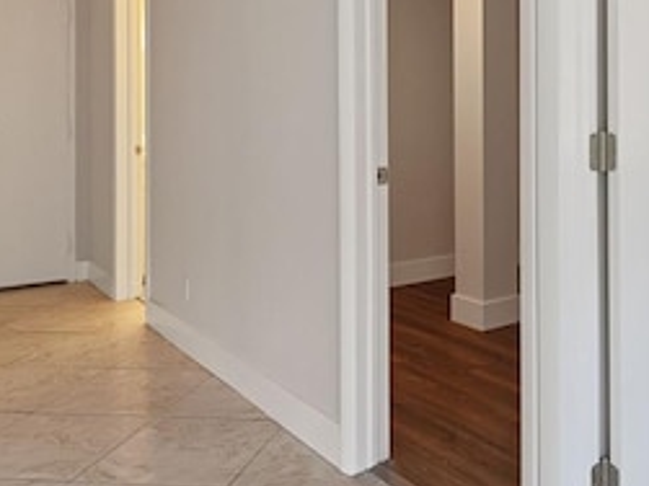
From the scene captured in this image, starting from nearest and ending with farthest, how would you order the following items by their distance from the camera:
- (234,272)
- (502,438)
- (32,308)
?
(502,438) < (234,272) < (32,308)

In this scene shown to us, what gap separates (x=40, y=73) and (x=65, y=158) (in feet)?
1.89

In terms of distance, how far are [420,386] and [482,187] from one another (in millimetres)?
1235

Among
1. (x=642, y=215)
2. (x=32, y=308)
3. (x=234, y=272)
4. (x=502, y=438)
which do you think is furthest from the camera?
(x=32, y=308)

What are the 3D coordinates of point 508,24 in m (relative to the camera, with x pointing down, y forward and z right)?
(-1.18, 3.94, 0.99)

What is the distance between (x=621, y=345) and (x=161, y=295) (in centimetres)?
291

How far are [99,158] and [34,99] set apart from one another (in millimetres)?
623

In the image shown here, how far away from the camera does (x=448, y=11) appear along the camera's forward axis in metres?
5.28

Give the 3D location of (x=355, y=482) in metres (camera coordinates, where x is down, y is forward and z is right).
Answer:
(0.70, 2.45, 0.12)

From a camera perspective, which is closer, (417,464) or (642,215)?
(642,215)

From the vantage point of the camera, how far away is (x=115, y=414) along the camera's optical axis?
3166 mm

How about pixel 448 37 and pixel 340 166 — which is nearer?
pixel 340 166

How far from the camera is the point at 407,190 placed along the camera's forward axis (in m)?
5.22

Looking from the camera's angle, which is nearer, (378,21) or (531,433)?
(531,433)

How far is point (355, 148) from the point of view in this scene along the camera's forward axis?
234cm

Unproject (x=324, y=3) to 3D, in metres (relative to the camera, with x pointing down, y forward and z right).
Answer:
(-0.76, 2.41, 0.00)

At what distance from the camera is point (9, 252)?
545 cm

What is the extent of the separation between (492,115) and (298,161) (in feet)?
5.46

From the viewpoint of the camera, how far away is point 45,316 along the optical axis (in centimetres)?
474

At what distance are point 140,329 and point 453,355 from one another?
5.48ft

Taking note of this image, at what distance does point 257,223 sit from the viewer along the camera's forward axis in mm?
3021

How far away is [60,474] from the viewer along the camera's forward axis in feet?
8.83

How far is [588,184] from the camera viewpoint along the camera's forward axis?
61.6 inches
